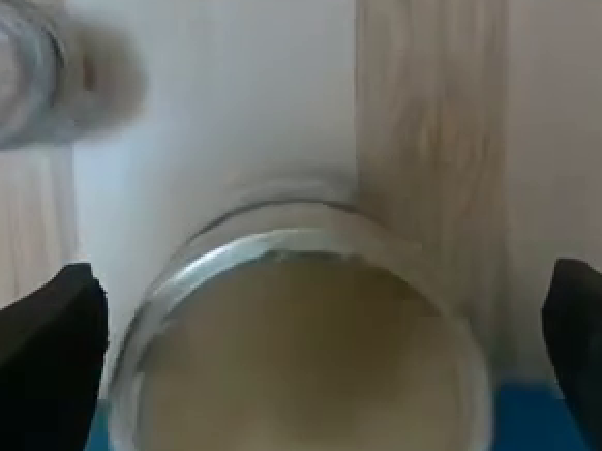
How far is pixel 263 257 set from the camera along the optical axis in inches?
4.02

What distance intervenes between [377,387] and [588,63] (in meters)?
0.153

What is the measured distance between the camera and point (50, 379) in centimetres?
8.2

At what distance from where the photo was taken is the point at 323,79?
209 mm

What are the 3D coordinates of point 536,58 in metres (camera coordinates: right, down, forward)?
(0.074, -0.053, 0.212)

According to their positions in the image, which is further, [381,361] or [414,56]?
[414,56]

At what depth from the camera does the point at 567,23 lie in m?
0.211

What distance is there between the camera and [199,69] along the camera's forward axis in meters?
0.206

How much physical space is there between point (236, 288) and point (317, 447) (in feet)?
0.093

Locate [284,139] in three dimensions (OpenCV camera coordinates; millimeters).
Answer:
(-6, -27, 211)

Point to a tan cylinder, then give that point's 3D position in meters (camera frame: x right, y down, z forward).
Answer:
(301, 375), at (0.000, 0.023, 0.105)

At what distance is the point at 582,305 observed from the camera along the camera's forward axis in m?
0.096

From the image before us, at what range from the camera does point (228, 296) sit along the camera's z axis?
103 millimetres

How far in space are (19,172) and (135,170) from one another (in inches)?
1.45

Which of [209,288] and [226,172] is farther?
[226,172]

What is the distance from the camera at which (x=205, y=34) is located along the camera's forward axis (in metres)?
0.204

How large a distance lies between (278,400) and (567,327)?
0.044 meters
